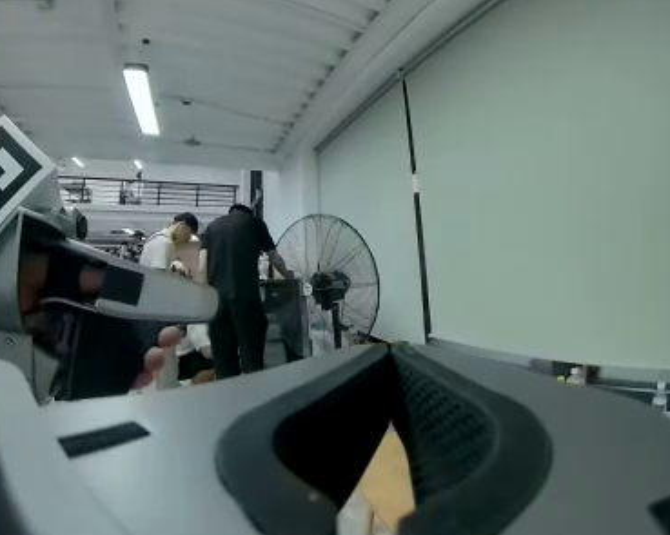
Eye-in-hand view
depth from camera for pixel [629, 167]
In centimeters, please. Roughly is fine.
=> 62
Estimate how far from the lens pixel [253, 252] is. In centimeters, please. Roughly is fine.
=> 195
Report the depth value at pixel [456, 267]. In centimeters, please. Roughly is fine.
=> 149
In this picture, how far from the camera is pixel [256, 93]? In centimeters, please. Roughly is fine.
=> 248
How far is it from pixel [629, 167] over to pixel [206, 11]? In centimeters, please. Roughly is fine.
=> 264
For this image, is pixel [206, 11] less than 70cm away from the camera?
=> no
